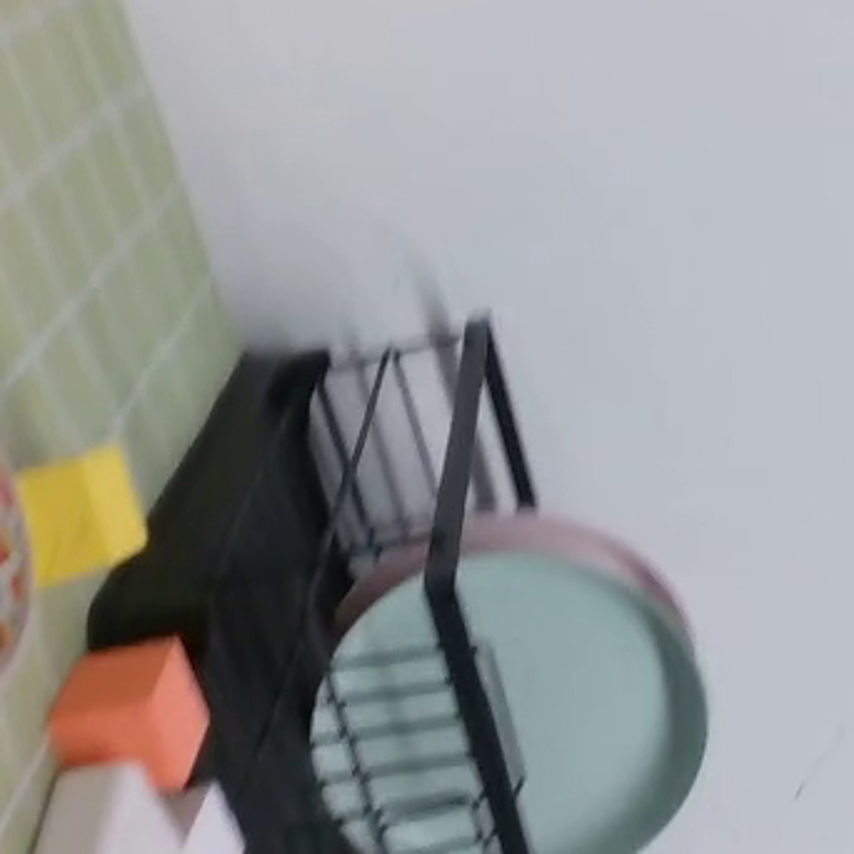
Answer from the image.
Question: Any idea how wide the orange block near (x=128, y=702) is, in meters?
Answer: 0.048 m

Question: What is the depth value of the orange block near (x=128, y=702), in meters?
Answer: 0.487 m

